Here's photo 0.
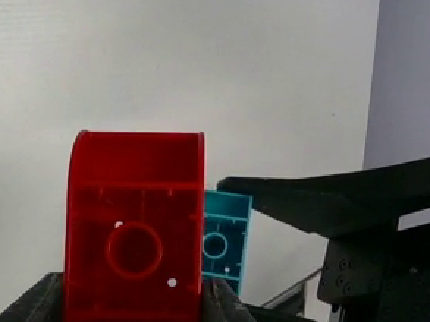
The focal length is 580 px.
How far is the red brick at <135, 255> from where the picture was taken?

0.14 m

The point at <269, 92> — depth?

0.60 m

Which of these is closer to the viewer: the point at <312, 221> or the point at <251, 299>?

the point at <312, 221>

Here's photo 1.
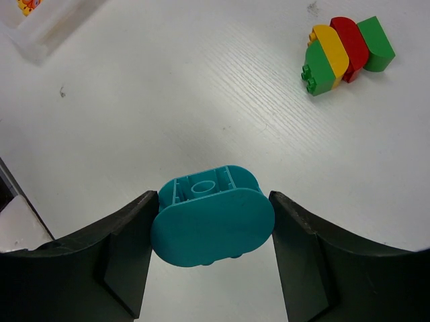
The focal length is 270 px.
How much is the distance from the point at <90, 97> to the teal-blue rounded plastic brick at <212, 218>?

0.32 m

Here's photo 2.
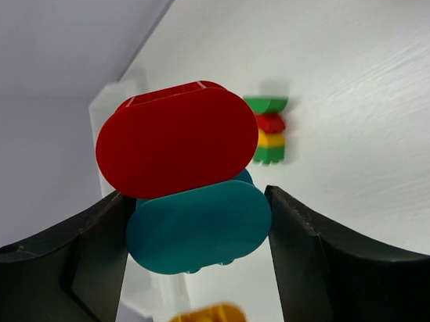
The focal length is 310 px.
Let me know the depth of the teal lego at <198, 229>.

0.13 m

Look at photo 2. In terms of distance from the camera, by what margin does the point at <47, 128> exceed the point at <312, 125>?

0.45 m

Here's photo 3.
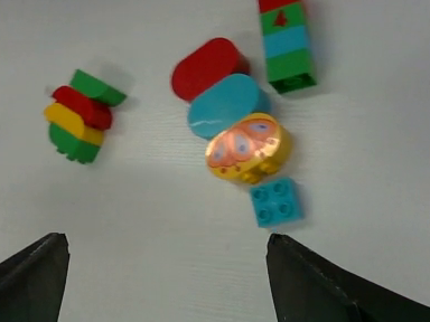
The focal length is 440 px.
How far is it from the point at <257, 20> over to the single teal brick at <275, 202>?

0.16 m

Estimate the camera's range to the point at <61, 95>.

0.43 m

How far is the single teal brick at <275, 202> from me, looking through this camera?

0.33 m

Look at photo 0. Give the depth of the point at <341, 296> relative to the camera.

0.31 m

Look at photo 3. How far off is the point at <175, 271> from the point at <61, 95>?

0.21 m

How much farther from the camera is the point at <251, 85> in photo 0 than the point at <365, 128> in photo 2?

0.27 m

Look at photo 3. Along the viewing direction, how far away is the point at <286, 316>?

0.12 m

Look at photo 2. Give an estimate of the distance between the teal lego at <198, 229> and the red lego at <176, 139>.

0.04 m

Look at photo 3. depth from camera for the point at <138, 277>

0.39 m

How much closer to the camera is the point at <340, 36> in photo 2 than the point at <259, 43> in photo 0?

0.26 m

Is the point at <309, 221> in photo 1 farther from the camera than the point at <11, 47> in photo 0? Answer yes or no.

no

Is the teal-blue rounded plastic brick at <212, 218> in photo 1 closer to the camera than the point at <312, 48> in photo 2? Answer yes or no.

yes

